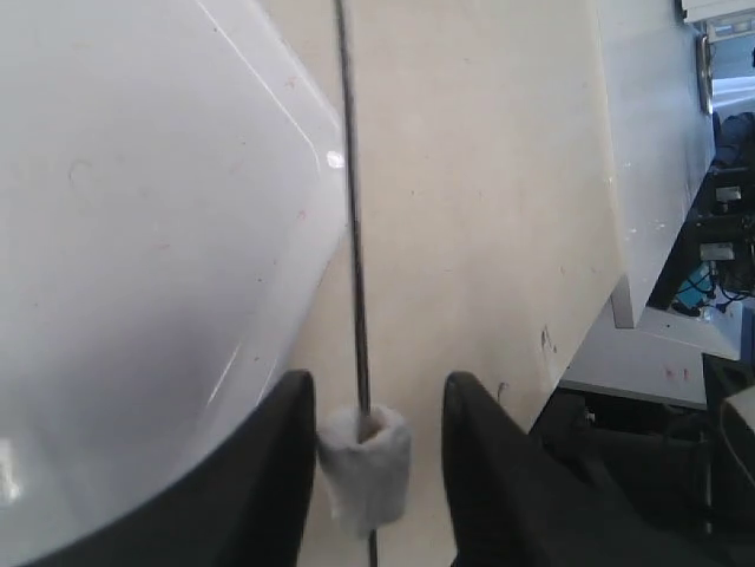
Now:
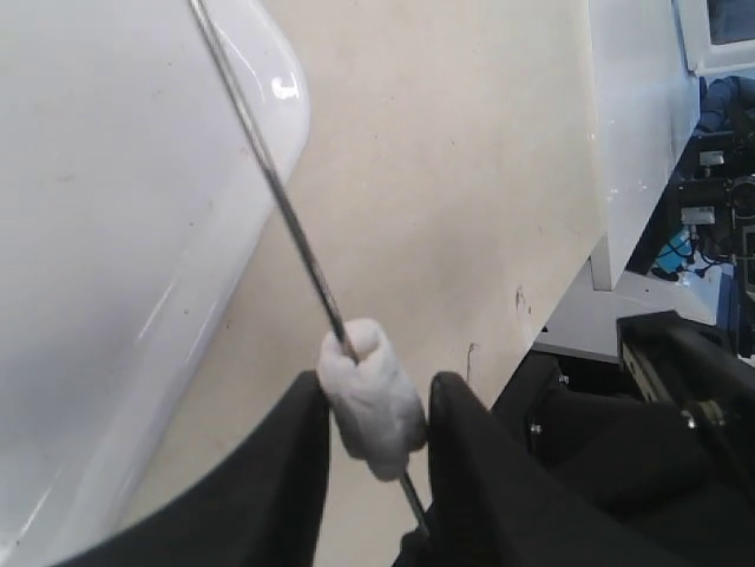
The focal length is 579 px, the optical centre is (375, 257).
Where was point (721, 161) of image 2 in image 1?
[738, 196]
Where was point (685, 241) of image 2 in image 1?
[705, 276]
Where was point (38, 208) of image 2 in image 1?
[142, 273]
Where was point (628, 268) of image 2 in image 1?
[649, 304]
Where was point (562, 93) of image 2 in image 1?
[579, 140]
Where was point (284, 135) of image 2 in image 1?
[336, 198]
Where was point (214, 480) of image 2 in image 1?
on the gripper
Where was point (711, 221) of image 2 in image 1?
[731, 257]
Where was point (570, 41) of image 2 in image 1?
[586, 90]
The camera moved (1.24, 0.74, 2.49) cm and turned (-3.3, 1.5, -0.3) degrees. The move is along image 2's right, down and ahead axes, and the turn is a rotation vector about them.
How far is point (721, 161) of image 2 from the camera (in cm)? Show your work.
Match in image 1: (738, 196)
Lens distortion: small
With the camera's turn undone = (738, 196) rotated by (3.3, -1.5, 0.3) degrees = (720, 165)
Disparity in y = 165 − 161 = 4 px, too small to triangulate
Estimated depth ≈ 177.5 cm
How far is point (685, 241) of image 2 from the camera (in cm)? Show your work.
Match in image 1: (705, 276)
Lens distortion: small
With the camera's turn undone = (705, 276) rotated by (3.3, -1.5, 0.3) degrees = (685, 244)
Disparity in y = 244 − 241 = 3 px, too small to triangulate
Estimated depth ≈ 147.8 cm
